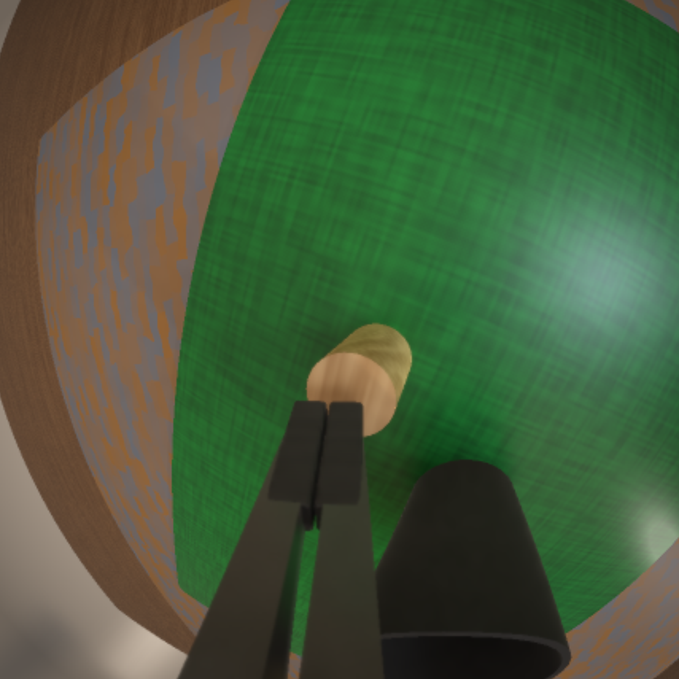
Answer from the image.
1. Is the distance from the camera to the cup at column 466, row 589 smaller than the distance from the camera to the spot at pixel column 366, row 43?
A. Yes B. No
A
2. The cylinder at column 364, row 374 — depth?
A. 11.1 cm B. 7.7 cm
A
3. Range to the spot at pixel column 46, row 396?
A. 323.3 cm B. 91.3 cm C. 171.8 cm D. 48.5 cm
C
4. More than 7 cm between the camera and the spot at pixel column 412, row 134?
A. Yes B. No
A
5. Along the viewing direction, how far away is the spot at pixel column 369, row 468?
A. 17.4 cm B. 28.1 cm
A
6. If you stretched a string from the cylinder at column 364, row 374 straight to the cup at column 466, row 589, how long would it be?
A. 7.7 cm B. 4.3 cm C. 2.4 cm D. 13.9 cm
A
